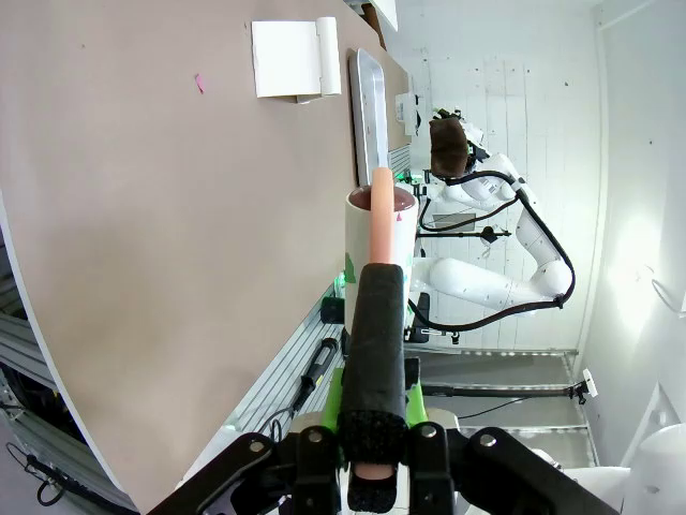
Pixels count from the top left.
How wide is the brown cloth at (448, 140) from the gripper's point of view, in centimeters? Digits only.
9.8
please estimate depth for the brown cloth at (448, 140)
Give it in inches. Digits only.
38.0
